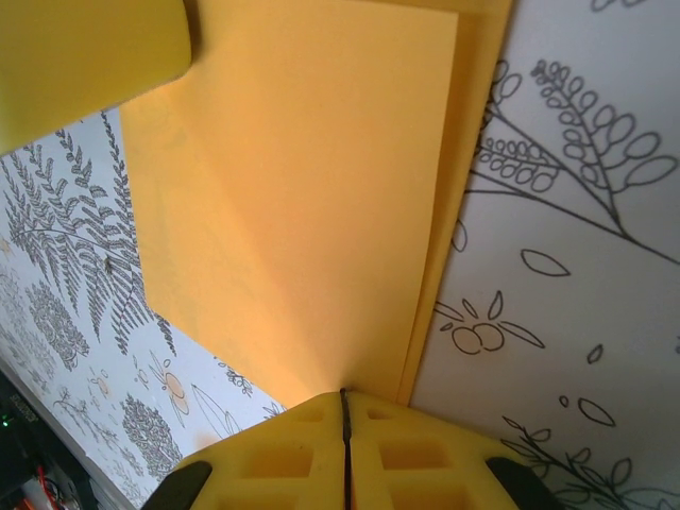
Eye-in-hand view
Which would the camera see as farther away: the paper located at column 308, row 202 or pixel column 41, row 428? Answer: pixel column 41, row 428
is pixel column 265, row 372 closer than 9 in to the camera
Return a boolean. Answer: True
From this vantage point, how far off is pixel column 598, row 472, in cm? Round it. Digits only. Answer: 6
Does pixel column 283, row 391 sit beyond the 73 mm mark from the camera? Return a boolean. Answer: True
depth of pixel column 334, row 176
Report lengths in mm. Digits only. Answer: 71
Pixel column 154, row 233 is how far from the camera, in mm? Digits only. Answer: 118
